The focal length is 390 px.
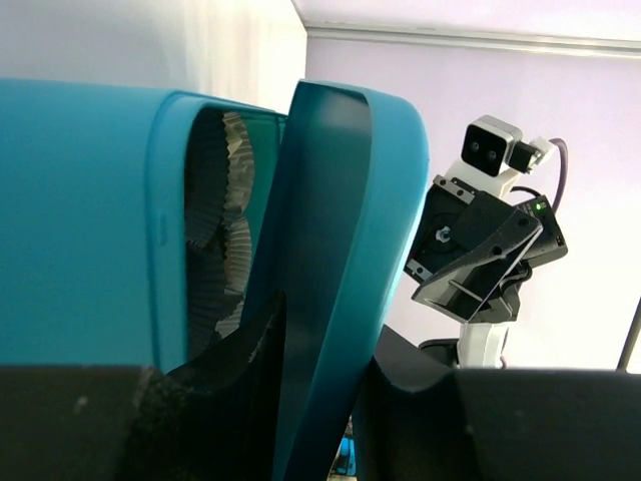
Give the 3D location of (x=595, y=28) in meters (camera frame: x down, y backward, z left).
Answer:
(-0.404, -0.735, -0.517)

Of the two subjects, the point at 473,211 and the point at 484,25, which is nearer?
the point at 473,211

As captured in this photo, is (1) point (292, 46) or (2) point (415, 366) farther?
(1) point (292, 46)

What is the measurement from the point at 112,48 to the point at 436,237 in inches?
11.83

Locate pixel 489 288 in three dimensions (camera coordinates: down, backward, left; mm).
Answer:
(37, -320, -137)

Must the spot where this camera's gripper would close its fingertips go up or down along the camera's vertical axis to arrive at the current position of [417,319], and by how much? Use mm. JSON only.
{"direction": "down", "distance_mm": 192}

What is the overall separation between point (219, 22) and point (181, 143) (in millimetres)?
235

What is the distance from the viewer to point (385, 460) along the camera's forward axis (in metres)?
0.069

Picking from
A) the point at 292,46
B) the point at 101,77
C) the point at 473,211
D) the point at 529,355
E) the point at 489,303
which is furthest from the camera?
the point at 529,355

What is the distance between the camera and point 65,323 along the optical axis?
3.55 inches

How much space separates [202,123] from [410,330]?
992 mm

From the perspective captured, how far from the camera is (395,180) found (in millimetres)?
79

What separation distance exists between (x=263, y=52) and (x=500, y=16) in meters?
0.523

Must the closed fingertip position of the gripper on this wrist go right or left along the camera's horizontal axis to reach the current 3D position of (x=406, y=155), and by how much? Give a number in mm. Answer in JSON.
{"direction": "right", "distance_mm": 21}

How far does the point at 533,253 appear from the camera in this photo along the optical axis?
40.0 centimetres

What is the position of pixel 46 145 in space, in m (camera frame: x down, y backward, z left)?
(-0.021, -0.084, 0.059)

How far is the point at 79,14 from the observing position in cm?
13.3

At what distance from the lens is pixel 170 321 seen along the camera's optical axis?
0.093m

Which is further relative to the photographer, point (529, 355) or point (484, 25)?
point (529, 355)

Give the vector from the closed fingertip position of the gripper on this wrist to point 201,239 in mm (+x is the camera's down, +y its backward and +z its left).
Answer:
(-20, -51, 58)

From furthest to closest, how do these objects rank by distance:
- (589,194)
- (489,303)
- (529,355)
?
(529,355)
(589,194)
(489,303)

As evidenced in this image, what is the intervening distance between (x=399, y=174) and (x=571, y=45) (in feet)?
3.337

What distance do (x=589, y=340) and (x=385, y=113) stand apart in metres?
1.237

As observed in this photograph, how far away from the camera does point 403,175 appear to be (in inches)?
3.14

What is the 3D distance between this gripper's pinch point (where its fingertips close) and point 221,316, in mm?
109

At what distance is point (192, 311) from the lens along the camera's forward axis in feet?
0.694

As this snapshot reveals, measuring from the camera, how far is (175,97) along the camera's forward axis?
3.76 inches
